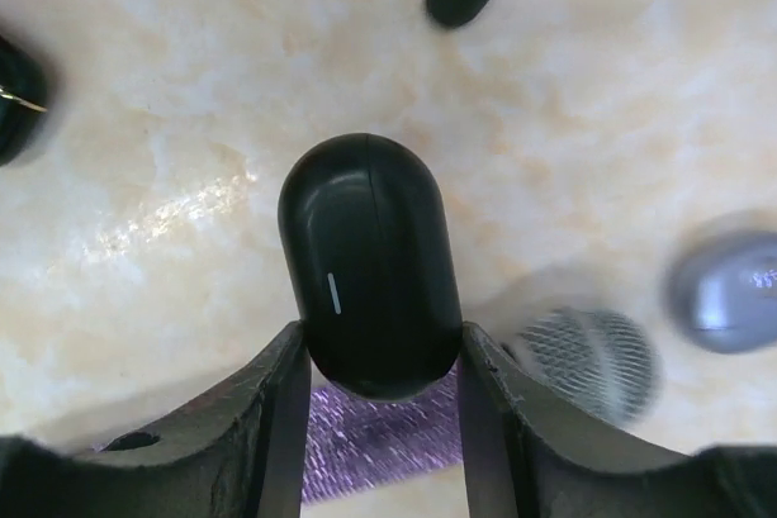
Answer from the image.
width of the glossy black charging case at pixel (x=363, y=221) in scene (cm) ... 3.7
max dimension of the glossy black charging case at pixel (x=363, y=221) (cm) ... 6.5
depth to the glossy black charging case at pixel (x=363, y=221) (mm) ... 122
